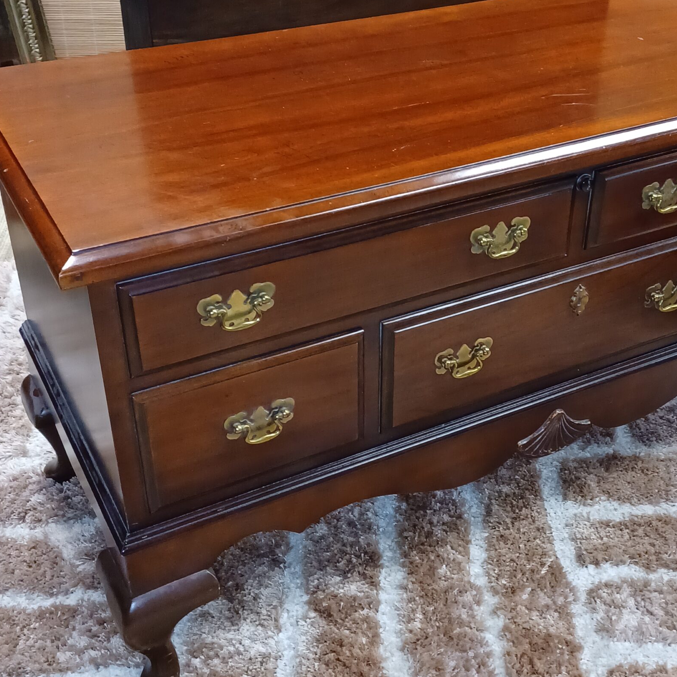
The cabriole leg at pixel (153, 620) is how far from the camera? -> around 1.70 m
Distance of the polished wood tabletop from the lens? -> around 1.76 m
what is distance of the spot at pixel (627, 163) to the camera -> around 1.76 m
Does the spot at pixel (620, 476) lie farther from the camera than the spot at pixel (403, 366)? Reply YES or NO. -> YES
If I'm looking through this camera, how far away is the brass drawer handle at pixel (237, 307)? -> around 1.58 m
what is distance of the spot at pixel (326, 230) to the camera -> around 1.58 m
